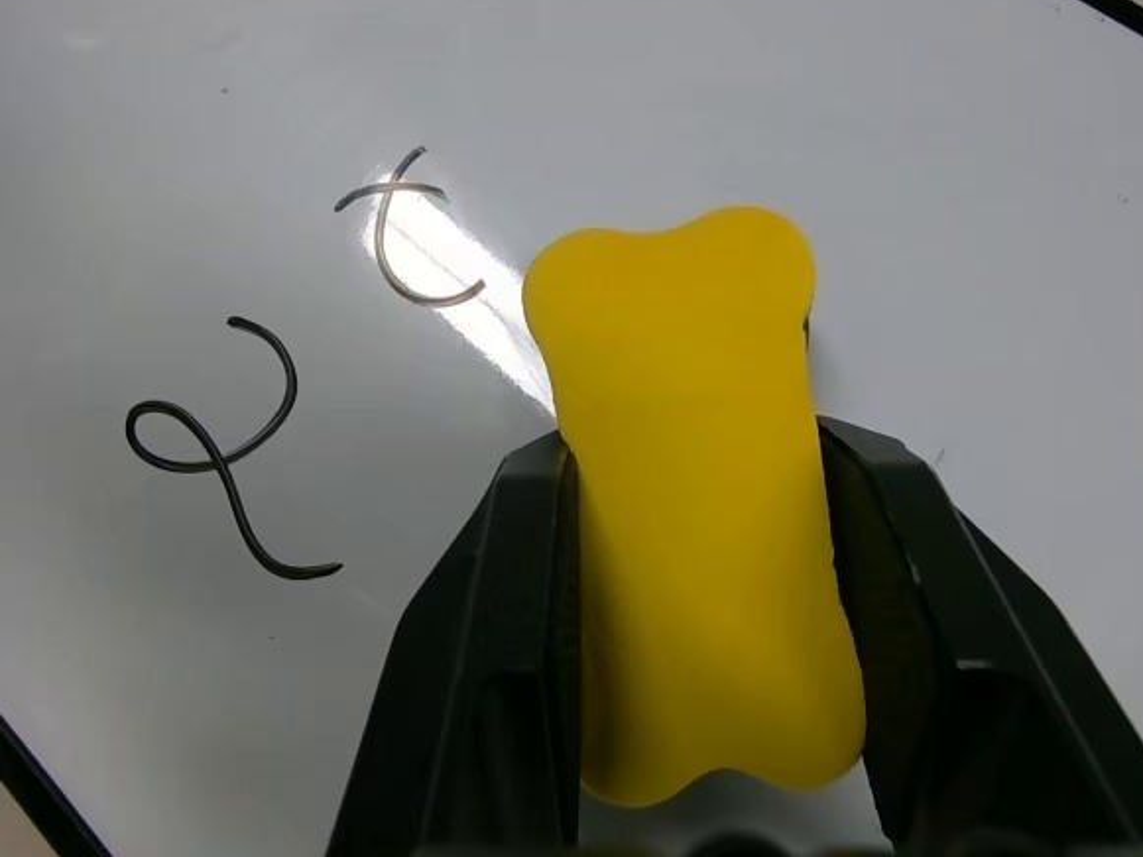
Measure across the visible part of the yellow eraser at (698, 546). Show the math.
Physical span ≈ 6.1 cm
Endpoints: (663, 230), (724, 768)
Apparent span = √((724 − 663)² + (768 − 230)²) = 541 px
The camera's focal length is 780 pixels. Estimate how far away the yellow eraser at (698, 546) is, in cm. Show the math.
Depth = focal length × physical span ÷ apparent span = 780 × 6.1 ÷ 541 = 8.8 cm
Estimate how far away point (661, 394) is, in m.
0.088
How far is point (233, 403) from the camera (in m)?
0.120
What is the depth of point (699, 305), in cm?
9.2
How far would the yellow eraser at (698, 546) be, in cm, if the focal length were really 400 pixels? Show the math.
Depth = focal length × physical span ÷ apparent span = 400 × 6.1 ÷ 541 = 4.5 cm
